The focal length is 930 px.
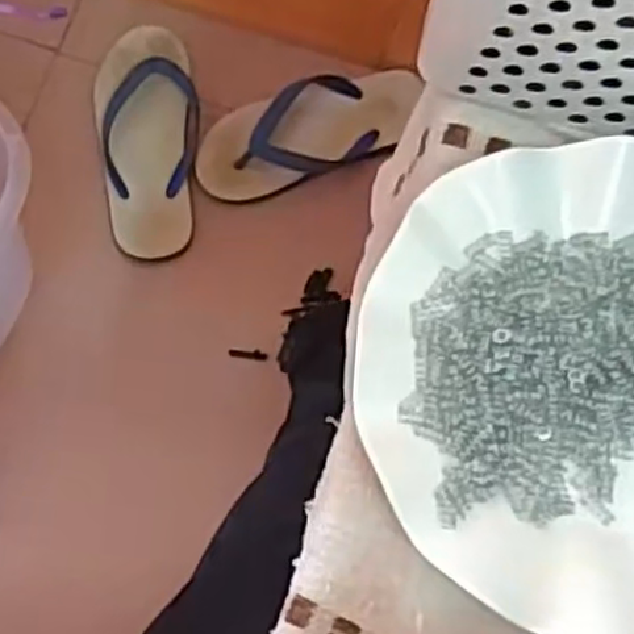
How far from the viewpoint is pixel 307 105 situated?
2.950 feet

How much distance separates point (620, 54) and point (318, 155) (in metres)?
0.558

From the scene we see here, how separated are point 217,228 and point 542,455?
576mm

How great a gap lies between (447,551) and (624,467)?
0.265 ft

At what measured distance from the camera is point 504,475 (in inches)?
14.01

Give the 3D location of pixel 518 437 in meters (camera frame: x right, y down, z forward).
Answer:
(0.073, 0.046, 0.361)

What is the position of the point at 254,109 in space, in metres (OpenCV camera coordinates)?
(-0.063, -0.196, 0.899)

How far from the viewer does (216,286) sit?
0.883m

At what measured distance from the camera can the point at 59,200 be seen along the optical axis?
865 millimetres

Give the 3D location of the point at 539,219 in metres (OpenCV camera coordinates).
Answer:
(0.084, -0.037, 0.381)

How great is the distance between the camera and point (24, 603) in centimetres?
80.0

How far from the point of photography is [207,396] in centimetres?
86.7

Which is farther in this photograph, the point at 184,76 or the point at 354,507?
the point at 184,76

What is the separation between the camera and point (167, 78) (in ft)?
2.960

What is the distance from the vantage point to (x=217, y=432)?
2.835ft

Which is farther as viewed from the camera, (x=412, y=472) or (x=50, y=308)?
(x=50, y=308)

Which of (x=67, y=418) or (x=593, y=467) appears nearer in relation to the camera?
(x=593, y=467)

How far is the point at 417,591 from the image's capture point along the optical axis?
347 mm

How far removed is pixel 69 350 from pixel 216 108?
274 millimetres

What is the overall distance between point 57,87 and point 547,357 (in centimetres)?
68.1

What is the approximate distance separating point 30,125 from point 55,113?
0.089ft
